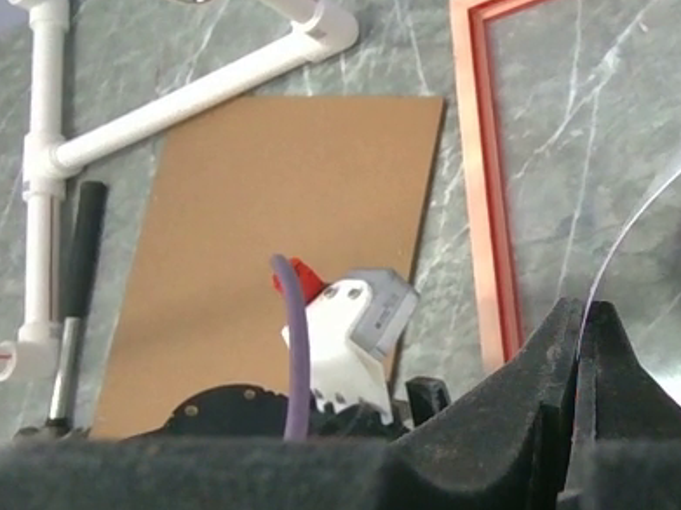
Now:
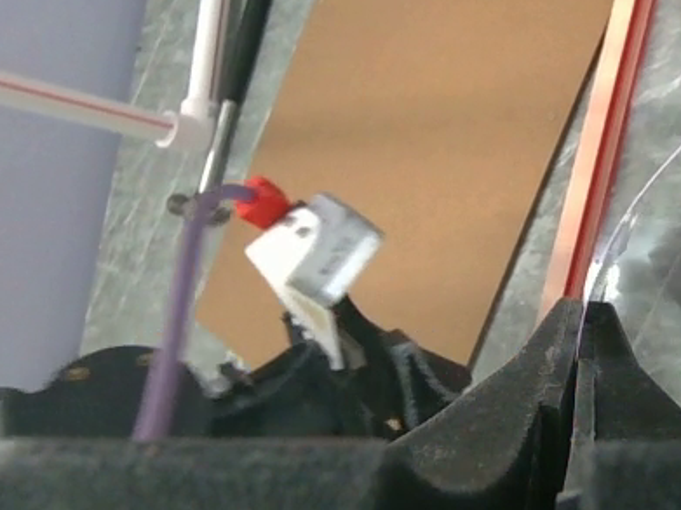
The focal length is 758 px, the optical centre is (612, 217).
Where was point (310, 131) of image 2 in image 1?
[164, 325]
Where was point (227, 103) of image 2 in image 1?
[69, 320]
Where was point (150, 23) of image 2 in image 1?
out of view
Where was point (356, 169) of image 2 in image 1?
[217, 351]
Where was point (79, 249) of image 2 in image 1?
out of view
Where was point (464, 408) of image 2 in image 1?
on the gripper
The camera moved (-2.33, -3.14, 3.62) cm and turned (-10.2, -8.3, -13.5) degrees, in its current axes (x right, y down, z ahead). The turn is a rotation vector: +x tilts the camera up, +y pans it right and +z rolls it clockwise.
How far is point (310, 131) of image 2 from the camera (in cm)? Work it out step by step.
Match in image 1: (164, 325)
Lens distortion: small
Without the rotation = (164, 325) rotated by (10.2, 8.3, 13.5) degrees = (303, 100)
Parallax in y = 100 − 131 = -31 px
Pixels from centre = 100 − 217 = -117 px
Depth = (focal length × move down − pixels from centre × move ahead) ÷ parallax = (758 × (-3.14) − (-117) × 3.62) ÷ (-31) = (-2380.12 − (-423.54)) ÷ (-31) = -1956.58 ÷ (-31) = 63.1 cm
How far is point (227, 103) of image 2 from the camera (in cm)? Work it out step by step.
Match in image 1: (69, 320)
Lens distortion: too large to triangulate
Estimated depth ≈ 69.8 cm
